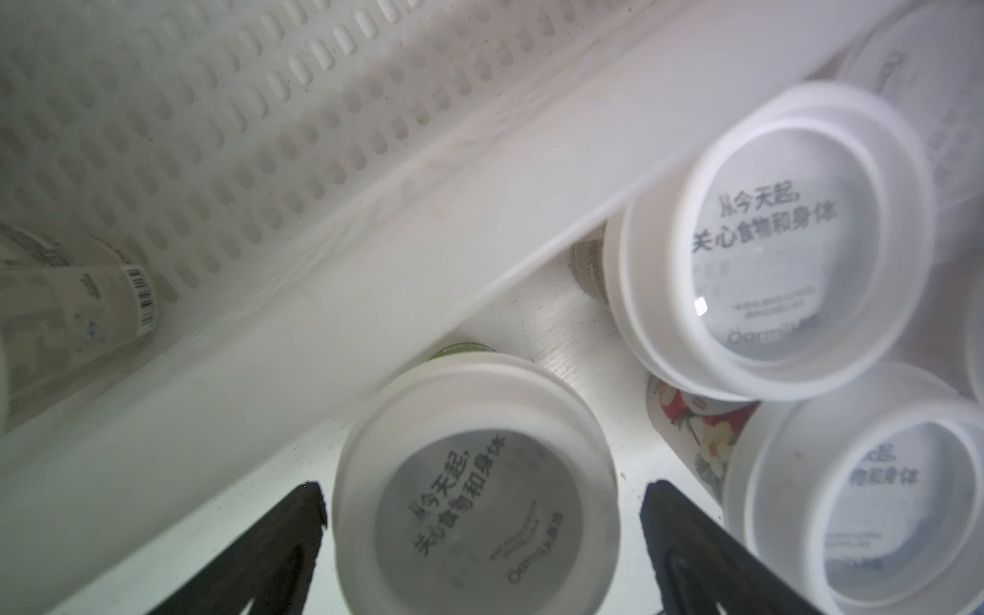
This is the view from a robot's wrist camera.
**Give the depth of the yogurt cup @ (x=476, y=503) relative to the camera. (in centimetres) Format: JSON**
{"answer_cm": 8.7}

